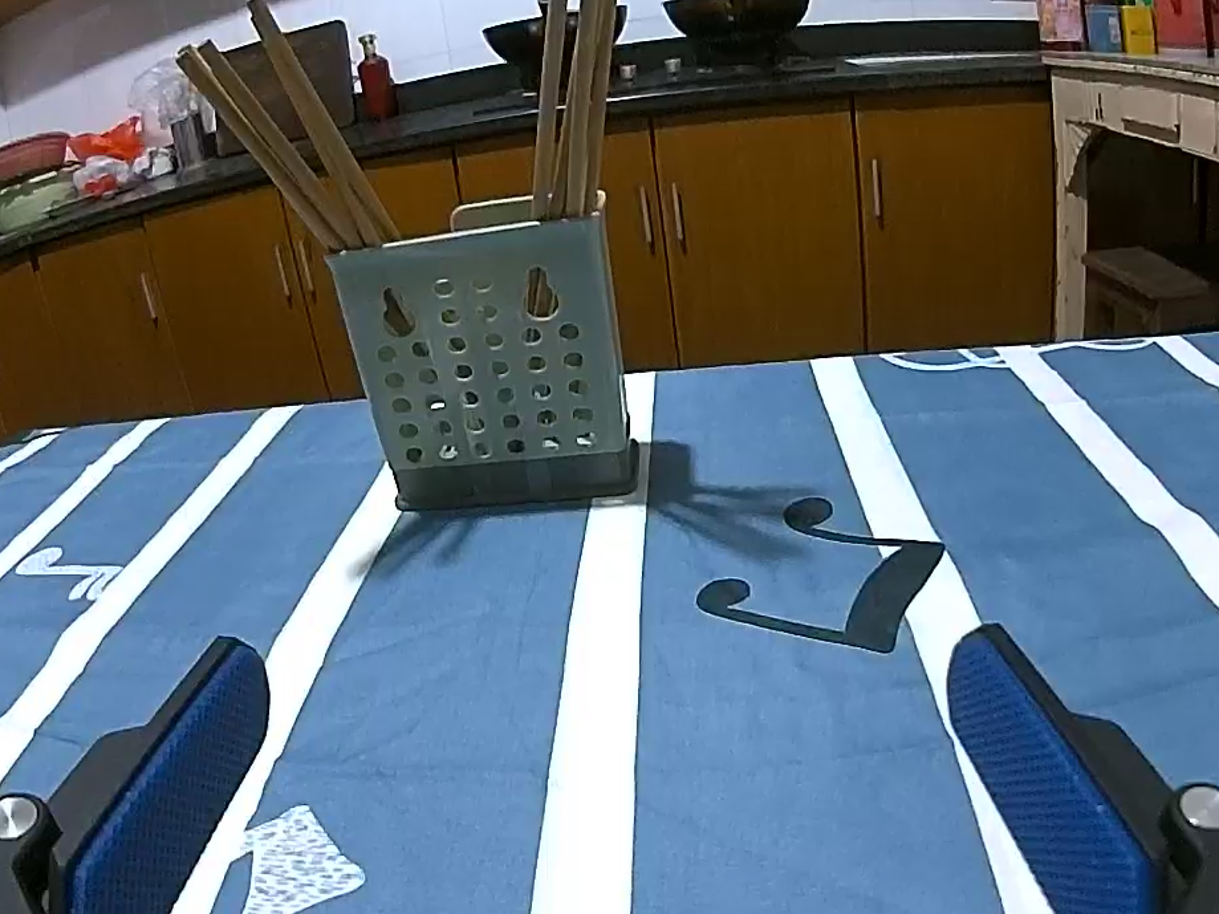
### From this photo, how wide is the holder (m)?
0.129

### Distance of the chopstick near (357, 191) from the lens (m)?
0.353

